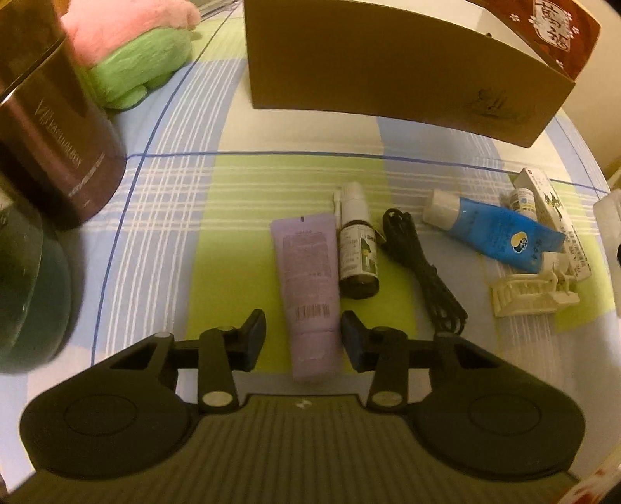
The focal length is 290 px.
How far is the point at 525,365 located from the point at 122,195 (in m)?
0.360

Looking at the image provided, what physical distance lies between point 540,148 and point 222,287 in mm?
417

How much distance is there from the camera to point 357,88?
0.234 meters

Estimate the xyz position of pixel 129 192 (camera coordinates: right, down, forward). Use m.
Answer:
(-0.149, -0.046, 0.213)

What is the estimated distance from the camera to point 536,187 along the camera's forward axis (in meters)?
0.212

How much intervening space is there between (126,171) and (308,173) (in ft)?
0.541

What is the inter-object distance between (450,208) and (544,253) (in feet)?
0.271

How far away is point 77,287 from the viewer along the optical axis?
173 mm

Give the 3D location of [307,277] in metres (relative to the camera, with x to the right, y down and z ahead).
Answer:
(0.003, 0.018, 0.164)

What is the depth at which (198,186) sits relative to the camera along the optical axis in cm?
21.8

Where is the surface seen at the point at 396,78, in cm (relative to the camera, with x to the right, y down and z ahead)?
(8.4, -15.0, 21.9)

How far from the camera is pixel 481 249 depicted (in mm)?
200

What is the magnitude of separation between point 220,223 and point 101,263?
0.335ft

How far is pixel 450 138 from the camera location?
26.1cm

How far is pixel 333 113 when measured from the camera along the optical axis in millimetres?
262

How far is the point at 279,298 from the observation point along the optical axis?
0.182 meters

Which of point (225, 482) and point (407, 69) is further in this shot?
point (407, 69)

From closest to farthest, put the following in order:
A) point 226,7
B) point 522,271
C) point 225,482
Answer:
point 225,482 → point 522,271 → point 226,7

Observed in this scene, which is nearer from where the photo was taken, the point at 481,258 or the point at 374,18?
the point at 374,18

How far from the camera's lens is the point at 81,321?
161 mm

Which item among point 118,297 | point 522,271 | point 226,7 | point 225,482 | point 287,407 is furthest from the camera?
point 226,7

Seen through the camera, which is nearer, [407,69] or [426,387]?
[426,387]

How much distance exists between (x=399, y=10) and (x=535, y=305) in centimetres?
24.2
